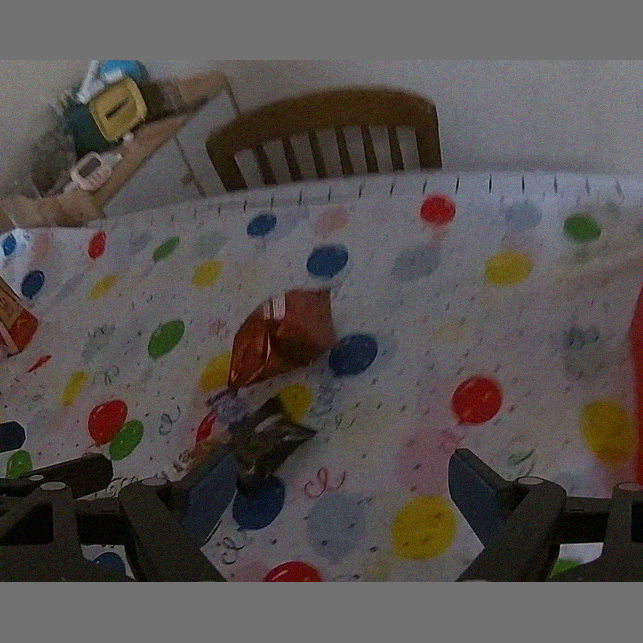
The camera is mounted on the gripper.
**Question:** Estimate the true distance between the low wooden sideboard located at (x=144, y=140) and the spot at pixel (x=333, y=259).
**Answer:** Roughly 69.9cm.

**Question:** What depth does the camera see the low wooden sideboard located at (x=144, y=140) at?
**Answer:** Roughly 92.0cm.

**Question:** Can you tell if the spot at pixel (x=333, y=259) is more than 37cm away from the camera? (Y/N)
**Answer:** Y.

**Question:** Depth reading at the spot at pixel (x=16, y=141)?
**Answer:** Roughly 78.9cm.

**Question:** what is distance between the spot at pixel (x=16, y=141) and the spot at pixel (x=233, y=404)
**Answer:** Roughly 86.8cm.

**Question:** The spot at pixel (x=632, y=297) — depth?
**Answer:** Roughly 32.4cm.

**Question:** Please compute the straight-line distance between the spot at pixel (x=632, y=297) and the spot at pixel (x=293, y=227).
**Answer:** Roughly 36.4cm.

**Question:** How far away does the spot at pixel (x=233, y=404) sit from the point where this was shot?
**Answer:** Roughly 35.9cm.

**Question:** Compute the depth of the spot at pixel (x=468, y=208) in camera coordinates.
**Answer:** Roughly 46.1cm.

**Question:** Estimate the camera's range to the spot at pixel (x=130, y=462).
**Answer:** Roughly 35.5cm.

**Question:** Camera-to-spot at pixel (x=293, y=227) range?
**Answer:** Roughly 52.4cm.

